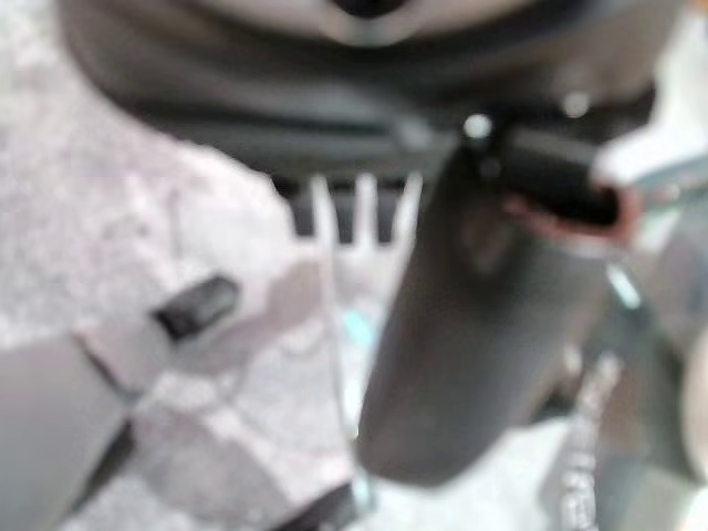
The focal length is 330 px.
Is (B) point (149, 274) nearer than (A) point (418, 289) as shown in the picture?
No

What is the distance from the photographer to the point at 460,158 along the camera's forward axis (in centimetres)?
6.2

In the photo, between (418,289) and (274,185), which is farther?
(274,185)

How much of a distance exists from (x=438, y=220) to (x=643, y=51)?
0.035 metres

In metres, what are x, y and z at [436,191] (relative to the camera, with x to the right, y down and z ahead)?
(0.013, -0.017, 0.066)

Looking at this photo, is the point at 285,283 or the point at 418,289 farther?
the point at 285,283

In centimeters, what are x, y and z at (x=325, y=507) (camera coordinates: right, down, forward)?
(-6.6, 34.5, 50.5)

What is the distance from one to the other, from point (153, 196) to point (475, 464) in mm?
549

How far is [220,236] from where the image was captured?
1.680 feet

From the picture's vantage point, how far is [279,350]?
52.5cm

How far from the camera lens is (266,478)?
49.1 cm

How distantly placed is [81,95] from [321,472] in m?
0.647

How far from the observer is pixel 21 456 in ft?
0.424

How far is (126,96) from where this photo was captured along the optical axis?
0.172 ft

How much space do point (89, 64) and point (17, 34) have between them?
0.665 m

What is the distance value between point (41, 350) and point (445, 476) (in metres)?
0.210

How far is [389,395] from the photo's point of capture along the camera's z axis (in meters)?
0.080

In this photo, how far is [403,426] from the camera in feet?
0.266

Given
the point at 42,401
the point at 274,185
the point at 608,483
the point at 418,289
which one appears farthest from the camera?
the point at 608,483

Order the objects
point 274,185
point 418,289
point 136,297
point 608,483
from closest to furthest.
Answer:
point 418,289 → point 274,185 → point 608,483 → point 136,297

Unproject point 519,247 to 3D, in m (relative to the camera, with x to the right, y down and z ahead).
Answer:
(0.022, -0.005, 0.050)

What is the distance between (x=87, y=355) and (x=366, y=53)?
237 millimetres

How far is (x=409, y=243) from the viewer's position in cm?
7.3
